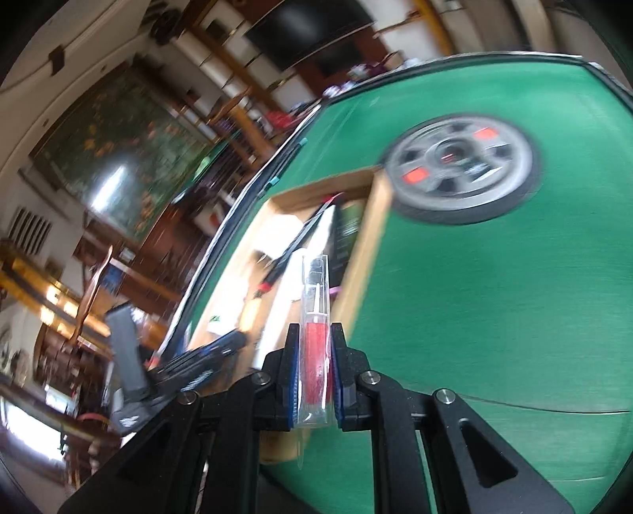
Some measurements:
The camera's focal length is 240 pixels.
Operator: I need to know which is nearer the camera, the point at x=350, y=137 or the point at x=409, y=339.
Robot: The point at x=409, y=339
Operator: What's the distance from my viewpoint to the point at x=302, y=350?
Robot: Approx. 0.103m
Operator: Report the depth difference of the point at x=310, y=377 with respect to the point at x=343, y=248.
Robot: Approx. -0.149m
